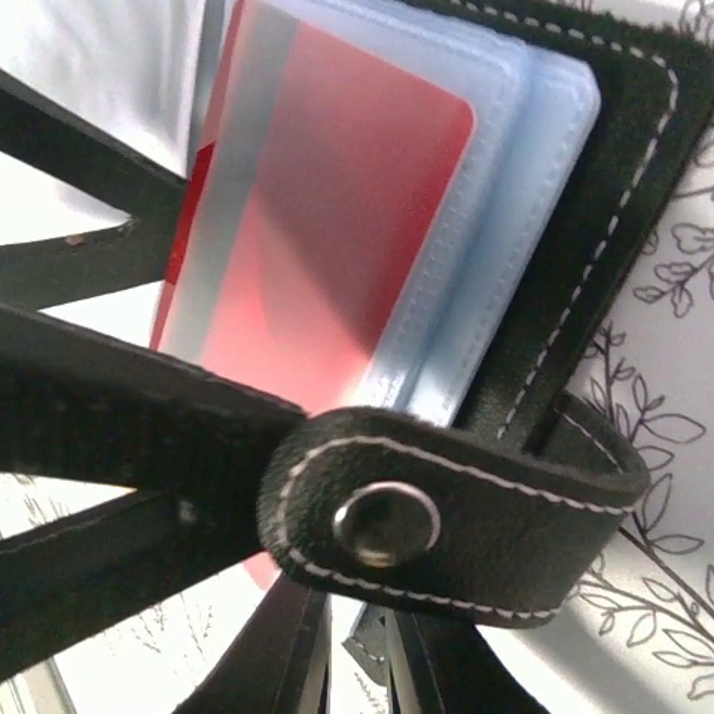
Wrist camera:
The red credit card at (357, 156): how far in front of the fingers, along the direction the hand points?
Approx. 2.0cm.
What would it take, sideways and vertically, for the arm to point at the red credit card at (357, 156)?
0.2cm left / 5.9cm up.
